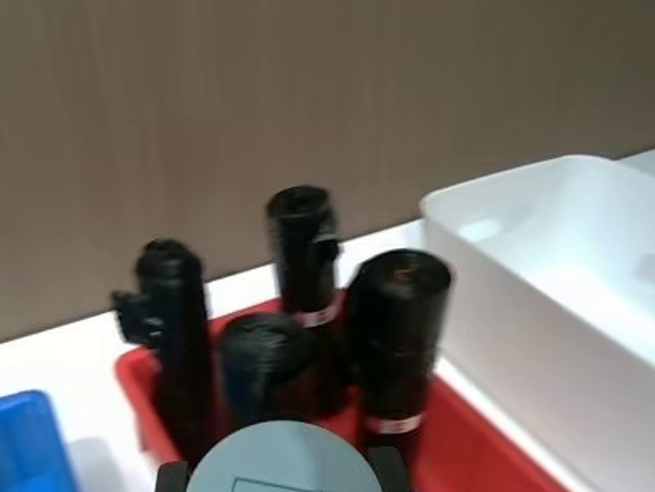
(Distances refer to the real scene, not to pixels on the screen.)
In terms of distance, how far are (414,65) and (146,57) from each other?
0.259 meters

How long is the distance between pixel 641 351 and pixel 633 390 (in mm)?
185

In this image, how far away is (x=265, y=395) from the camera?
26.9 centimetres

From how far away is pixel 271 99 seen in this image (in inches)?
21.64

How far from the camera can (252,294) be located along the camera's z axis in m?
0.586

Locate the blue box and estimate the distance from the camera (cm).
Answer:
(13, 453), 37.3 cm

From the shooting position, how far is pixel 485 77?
0.670 m

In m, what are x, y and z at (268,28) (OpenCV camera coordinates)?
(-0.049, -0.174, 0.517)

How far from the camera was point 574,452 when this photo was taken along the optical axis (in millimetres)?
423

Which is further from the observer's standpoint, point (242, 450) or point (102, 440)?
point (102, 440)

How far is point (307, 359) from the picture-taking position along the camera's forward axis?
275 millimetres

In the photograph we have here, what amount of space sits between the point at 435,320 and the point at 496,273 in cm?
12.6

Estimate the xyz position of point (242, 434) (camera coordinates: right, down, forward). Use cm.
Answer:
(-2.3, 5.0, 16.8)

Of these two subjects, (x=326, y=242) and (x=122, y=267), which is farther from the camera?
(x=122, y=267)

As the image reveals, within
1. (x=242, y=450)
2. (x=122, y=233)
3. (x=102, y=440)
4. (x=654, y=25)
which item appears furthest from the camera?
(x=654, y=25)

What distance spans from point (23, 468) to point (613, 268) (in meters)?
0.498

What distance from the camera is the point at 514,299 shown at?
426 mm

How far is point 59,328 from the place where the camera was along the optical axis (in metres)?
0.530
